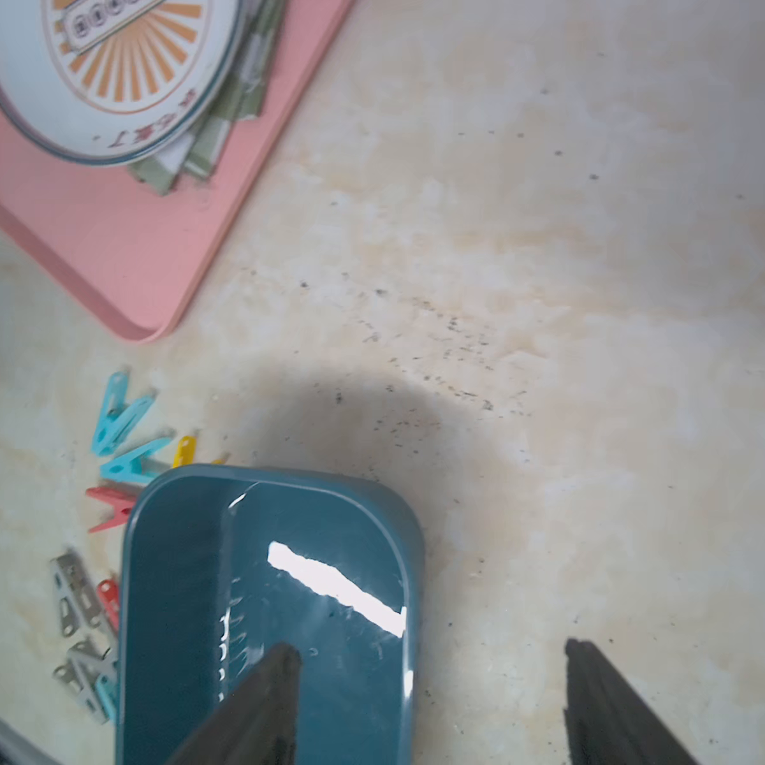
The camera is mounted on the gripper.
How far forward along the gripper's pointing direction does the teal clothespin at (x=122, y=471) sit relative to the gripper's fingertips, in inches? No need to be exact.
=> 7 inches
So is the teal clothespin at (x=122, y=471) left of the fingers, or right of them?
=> Left
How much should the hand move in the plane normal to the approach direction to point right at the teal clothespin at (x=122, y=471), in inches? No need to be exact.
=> 9 inches to the left, then 4 inches down
